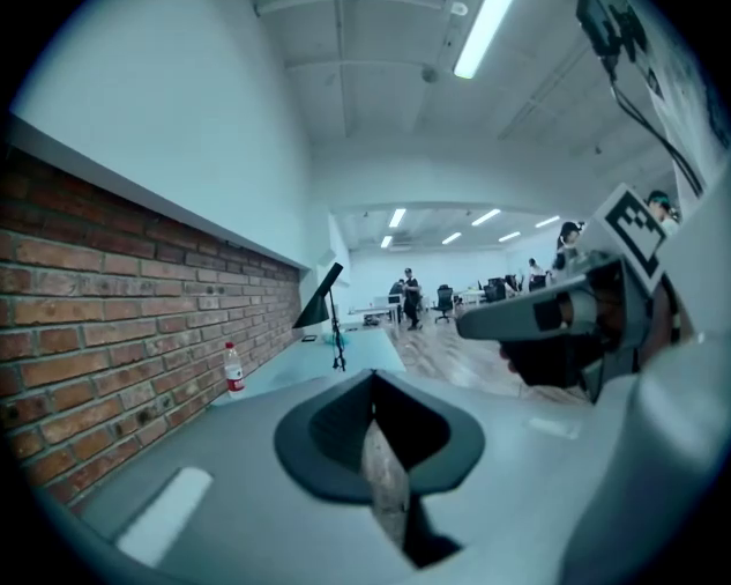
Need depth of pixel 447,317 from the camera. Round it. 460 centimeters
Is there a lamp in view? yes
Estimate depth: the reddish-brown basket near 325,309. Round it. I don't see the reddish-brown basket anywhere in the frame.
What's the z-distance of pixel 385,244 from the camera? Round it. 496 centimeters
